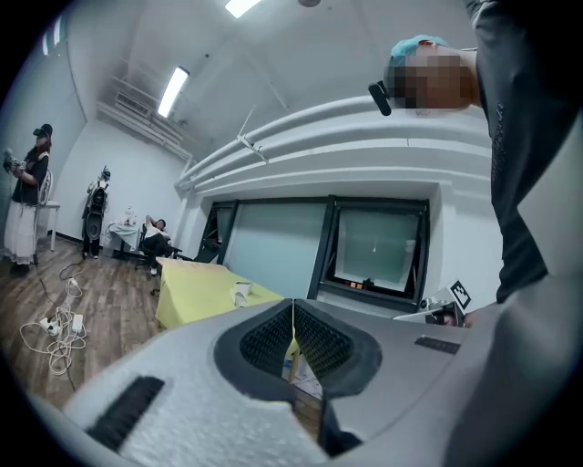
How far away from the viewer does point column 395, row 236 sit? Answer in a sentence.
Answer: Along the camera's viewing axis, point column 395, row 236 is 1.18 m out.
please estimate depth for point column 335, row 157
Answer in a sentence.
Answer: From the lens, point column 335, row 157 is about 1.12 m away.
How far off is point column 229, row 154 from whoever took this picture? Tell me briefly.
Answer: The scene depth at point column 229, row 154 is 1.38 m.
Work out how far point column 256, row 242 is from the camera's viewpoint. Answer in a sentence.
Answer: The estimated depth of point column 256, row 242 from the camera is 1.94 m.
Distance of point column 209, row 199 from camera < 5 m?
Answer: yep
Report the point-to-point distance between point column 335, row 157 and point column 256, row 242. Answer in a sentence.
Answer: The distance of point column 335, row 157 from point column 256, row 242 is about 1.47 m.
depth from camera for point column 215, row 122
Answer in a sentence.
Answer: From the viewpoint of this photo, point column 215, row 122 is 2.18 m away.
